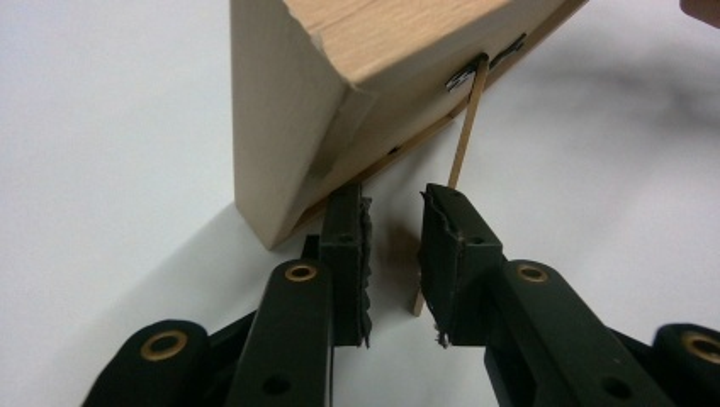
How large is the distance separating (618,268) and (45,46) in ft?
1.080

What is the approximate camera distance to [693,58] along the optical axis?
241 millimetres

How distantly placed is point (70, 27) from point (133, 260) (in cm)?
18.3

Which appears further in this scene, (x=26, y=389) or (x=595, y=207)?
(x=595, y=207)

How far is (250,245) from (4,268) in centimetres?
9.5

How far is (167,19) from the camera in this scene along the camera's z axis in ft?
0.791

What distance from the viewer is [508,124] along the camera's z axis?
0.654ft

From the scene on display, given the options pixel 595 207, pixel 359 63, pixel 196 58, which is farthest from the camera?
pixel 196 58

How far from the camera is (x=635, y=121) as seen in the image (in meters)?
0.205

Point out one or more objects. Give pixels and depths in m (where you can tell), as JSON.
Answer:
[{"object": "wooden block", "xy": [340, 102], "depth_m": 0.043}, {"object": "thin elastic band", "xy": [466, 128]}]

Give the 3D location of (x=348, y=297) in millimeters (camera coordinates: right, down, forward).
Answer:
(-2, 19, 73)

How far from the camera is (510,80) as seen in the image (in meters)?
0.221

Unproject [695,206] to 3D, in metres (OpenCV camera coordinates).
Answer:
(0.160, 0.001, 0.174)

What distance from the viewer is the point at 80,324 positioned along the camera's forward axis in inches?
5.26

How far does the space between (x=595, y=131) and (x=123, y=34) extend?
0.287 meters

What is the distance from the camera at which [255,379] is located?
4.9 cm

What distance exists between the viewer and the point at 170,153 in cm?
17.9
